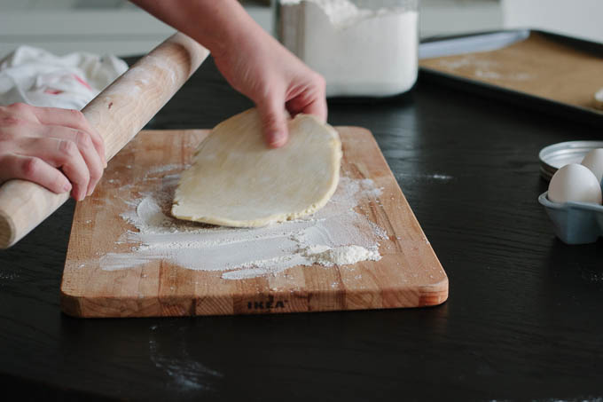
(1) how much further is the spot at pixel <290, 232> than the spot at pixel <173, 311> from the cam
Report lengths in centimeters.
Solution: 12.5 cm
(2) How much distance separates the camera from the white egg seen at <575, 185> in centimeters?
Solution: 91.0 cm
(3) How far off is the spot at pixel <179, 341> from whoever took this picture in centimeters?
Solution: 79.6 cm
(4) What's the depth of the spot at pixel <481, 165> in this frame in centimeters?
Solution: 115.9 cm
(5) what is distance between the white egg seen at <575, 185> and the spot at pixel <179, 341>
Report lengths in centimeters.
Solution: 37.7 cm
